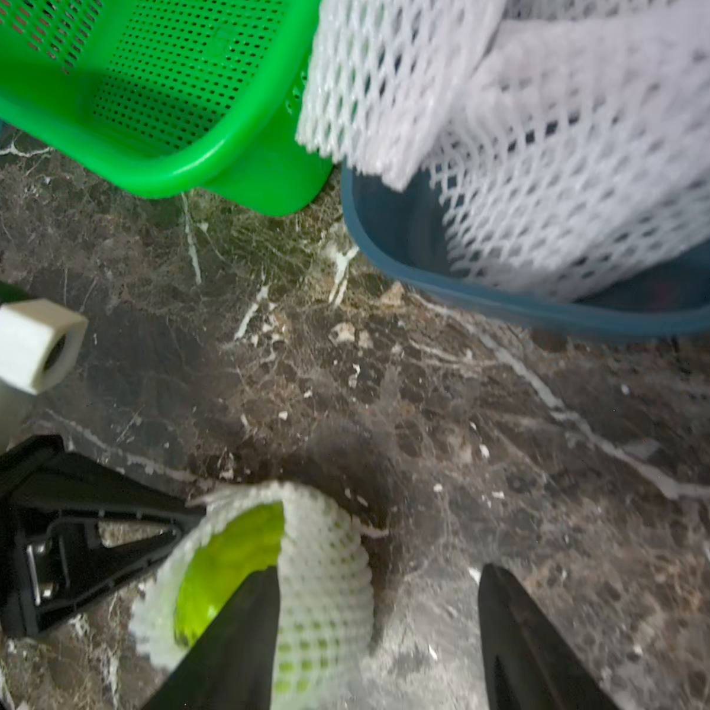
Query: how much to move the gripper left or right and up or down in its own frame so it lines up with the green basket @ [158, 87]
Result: Move the gripper 7.0 in left and 5.2 in up.
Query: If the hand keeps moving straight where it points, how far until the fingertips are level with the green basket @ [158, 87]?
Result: About 12.6 in, forward only.
